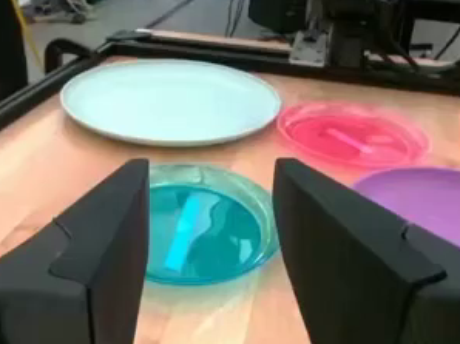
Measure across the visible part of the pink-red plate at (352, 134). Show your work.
Physical span ≈ 16.2 cm
Edges: (277, 122), (430, 147)
Apparent span = √((430 - 277)² + (147 - 122)²) = 155 px
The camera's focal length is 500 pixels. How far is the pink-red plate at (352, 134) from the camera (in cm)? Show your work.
Distance from the camera = focal length · physical span / apparent span = 500 · 16.2 / 155 = 52.3 cm
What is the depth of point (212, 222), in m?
0.404
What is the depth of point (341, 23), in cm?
71.8
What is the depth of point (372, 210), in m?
0.079
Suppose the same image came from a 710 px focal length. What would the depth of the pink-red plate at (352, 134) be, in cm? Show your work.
Distance from the camera = focal length · physical span / apparent span = 710 · 16.2 / 155 = 74.2 cm
